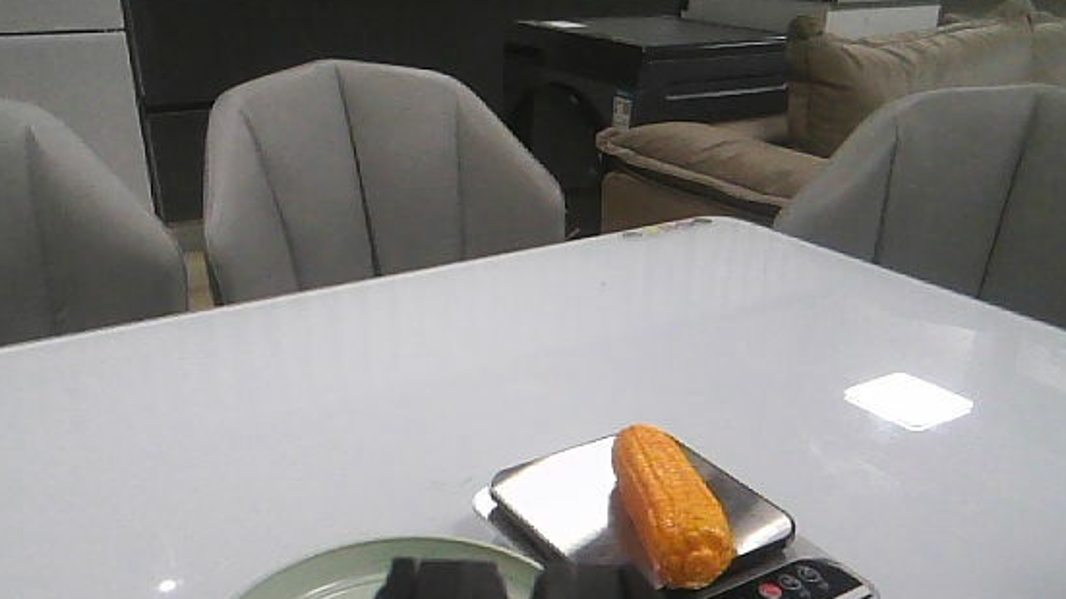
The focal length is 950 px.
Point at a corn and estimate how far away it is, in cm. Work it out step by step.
Location: (680, 518)
Endpoints: (633, 522), (706, 486)
Size in the image = sqrt((706 - 633)^2 + (522 - 486)^2) = 81 px
Real size ≈ 4.2 cm
Distance from the camera = focal length * real size / size in the image = 950 * 4.2 / 81 = 49.3 cm
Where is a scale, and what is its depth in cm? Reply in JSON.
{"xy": [782, 596], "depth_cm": 50.1}
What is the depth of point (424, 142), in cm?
127.7
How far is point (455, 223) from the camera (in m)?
1.304
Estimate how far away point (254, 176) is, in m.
1.158
